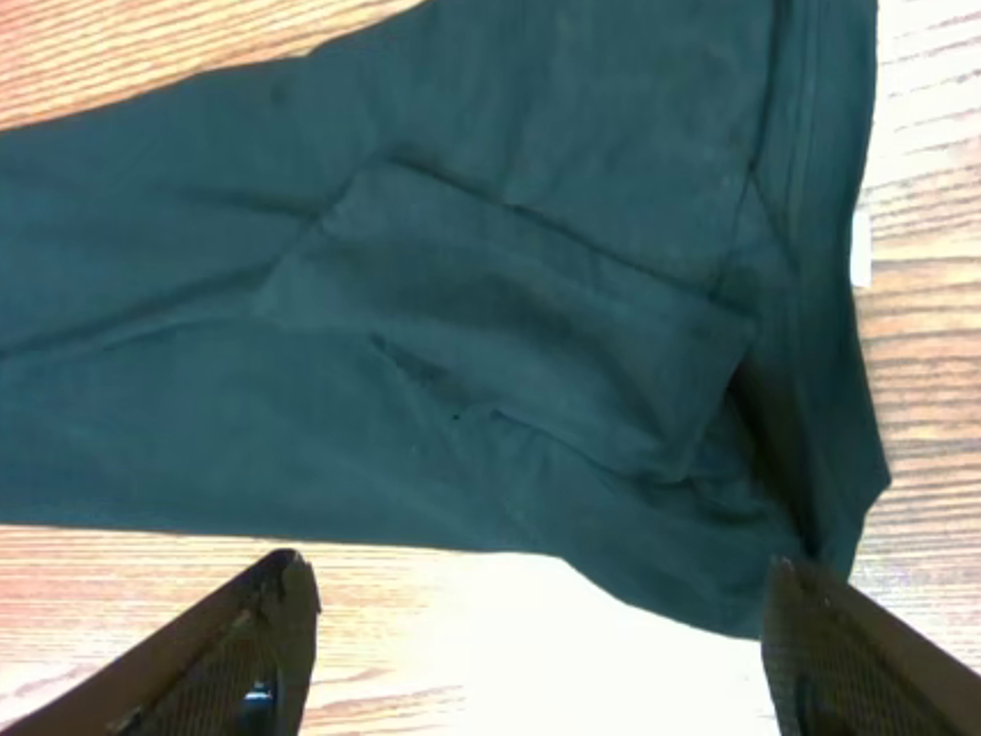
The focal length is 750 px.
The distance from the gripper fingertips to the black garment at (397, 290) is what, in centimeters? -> 21.0 cm.
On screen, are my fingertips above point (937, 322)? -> No.
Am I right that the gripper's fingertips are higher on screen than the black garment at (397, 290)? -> No.
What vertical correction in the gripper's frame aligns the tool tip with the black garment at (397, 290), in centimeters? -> Down: 4.0 cm.
